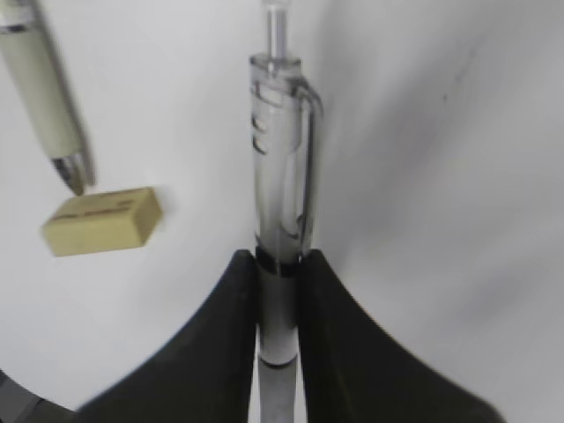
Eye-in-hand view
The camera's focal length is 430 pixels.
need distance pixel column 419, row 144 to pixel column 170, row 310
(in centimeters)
About 11.9 cm.
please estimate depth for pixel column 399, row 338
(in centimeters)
I'd estimate 18.2 cm.
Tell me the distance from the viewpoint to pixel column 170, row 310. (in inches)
About 7.1 in.
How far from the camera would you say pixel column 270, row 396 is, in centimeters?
About 12.5 cm.
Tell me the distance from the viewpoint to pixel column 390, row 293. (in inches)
Close to 6.6 in.
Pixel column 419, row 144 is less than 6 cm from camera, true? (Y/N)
N
